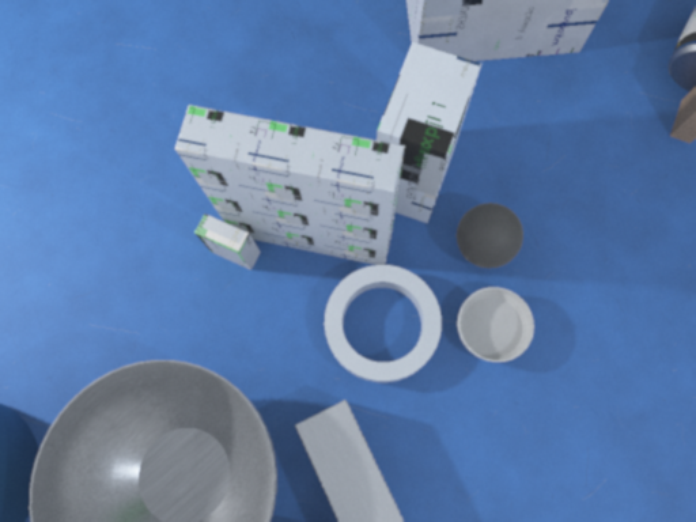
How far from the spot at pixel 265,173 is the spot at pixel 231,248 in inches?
5.2
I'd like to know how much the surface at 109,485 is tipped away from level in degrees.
42
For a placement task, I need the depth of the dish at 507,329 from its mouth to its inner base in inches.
0.7
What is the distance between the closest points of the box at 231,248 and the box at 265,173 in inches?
0.2
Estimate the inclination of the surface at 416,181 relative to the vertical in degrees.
0
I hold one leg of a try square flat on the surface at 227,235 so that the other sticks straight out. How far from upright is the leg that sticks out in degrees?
0
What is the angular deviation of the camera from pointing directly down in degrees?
15
